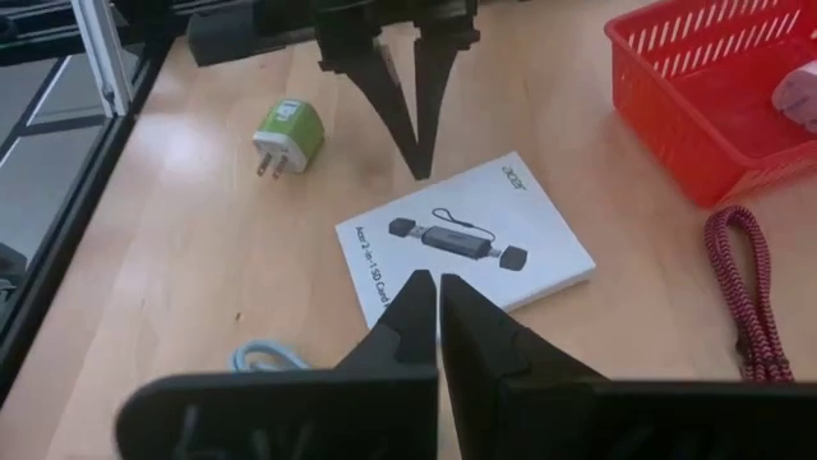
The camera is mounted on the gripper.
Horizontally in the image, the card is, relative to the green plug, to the right.
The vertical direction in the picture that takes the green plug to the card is down.
